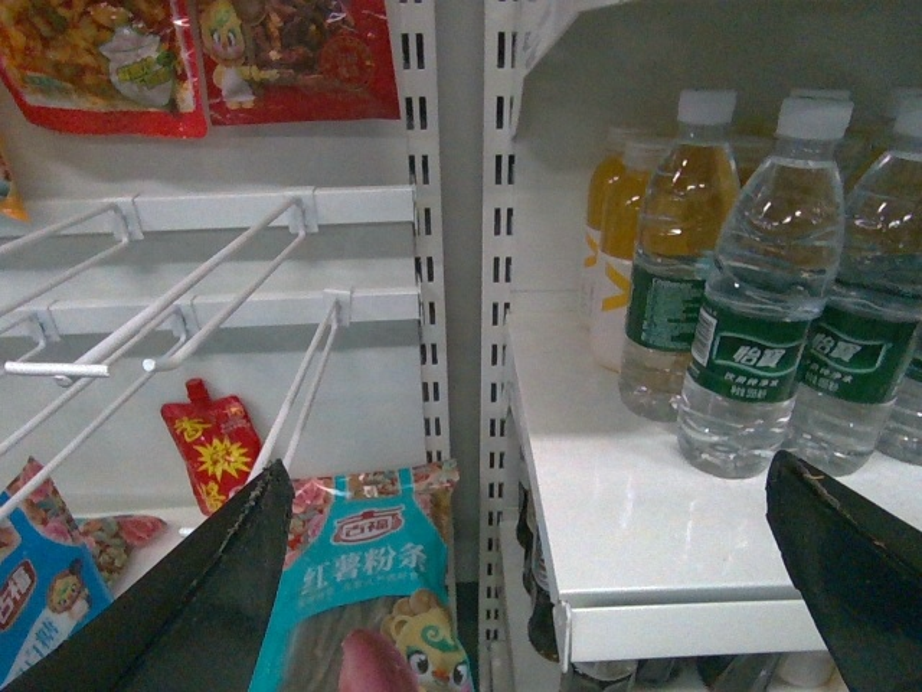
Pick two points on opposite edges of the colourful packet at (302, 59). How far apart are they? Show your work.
Physical span: about 13.8 cm
Endpoints: (203, 63), (390, 56)
Span in pixels = sqrt((390 - 203)^2 + (63 - 56)^2) = 187 px
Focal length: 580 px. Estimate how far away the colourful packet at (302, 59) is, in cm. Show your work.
Distance from the camera = focal length * physical span / span in pixels = 580 * 13.8 / 187 = 42.8 cm
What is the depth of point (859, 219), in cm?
31.6
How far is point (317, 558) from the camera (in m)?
0.57
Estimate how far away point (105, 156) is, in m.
0.48
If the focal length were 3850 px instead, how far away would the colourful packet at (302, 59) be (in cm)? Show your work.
Distance from the camera = focal length * physical span / span in pixels = 3850 * 13.8 / 187 = 284.1 cm
